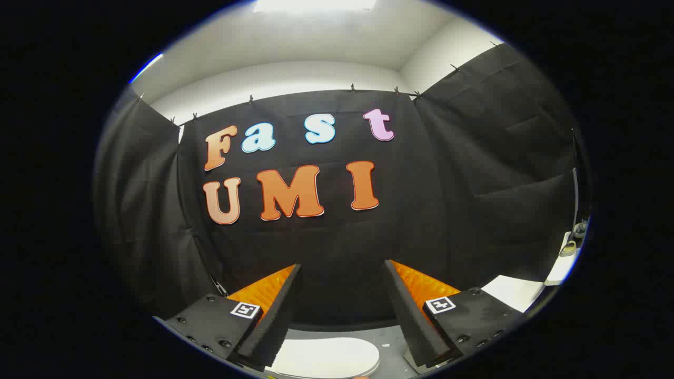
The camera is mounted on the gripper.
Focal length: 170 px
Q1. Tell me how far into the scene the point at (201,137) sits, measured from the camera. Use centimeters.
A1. Around 101.2 centimeters.

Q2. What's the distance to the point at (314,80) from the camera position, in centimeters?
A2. I'd estimate 171.0 centimeters.

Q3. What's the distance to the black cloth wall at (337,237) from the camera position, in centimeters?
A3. 98.8 centimeters, roughly.

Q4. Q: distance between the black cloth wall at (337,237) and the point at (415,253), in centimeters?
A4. It comes to 53.8 centimeters.

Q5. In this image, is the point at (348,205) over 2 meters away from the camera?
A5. no

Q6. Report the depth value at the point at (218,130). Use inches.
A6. The camera is 41.0 inches from the point at (218,130).

